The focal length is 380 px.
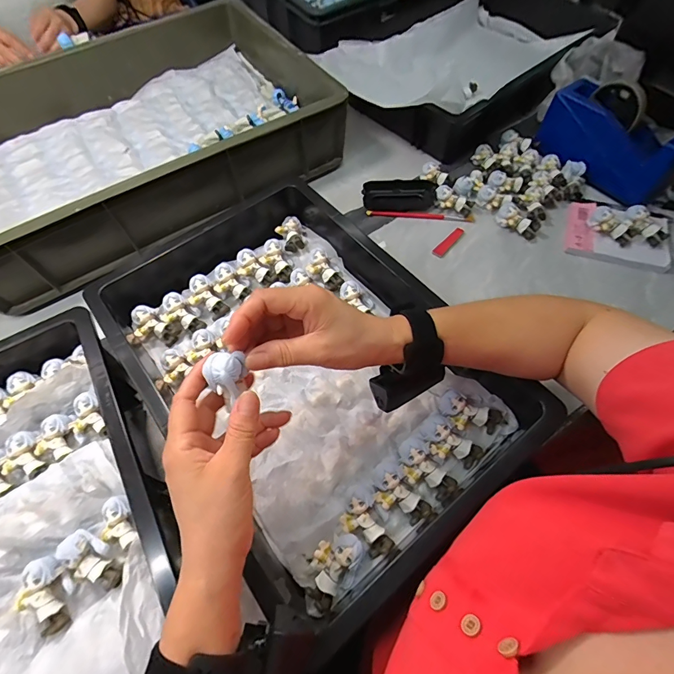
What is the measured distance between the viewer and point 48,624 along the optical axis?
33.1cm

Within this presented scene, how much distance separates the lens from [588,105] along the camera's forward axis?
0.476 metres

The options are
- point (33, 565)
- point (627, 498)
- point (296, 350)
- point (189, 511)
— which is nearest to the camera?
point (627, 498)

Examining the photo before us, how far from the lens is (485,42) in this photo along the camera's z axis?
0.677 metres

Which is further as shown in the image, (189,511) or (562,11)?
(562,11)

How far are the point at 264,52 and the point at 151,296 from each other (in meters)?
0.487

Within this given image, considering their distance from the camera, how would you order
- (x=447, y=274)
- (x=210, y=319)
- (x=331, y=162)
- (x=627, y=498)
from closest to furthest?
(x=627, y=498)
(x=210, y=319)
(x=447, y=274)
(x=331, y=162)

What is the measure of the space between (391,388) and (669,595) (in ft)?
0.695

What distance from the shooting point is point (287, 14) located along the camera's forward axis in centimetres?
72.1

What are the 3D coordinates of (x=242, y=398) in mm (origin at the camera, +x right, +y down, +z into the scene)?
(-67, 43, 269)

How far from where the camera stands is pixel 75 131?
2.158 feet

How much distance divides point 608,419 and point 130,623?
1.283 ft

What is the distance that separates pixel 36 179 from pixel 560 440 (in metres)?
0.844

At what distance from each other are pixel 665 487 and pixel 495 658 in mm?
127

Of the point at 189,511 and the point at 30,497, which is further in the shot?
the point at 30,497

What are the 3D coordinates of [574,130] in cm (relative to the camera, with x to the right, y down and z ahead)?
(32.0, -27.9, 51.3)

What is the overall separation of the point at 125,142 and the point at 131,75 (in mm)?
160

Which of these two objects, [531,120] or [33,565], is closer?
[33,565]

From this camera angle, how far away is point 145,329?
461 mm

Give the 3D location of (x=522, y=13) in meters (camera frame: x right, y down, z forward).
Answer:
(0.302, -0.524, 0.618)

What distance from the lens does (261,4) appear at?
78.6 cm

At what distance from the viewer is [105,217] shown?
0.495 meters

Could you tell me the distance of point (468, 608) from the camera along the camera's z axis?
0.771ft
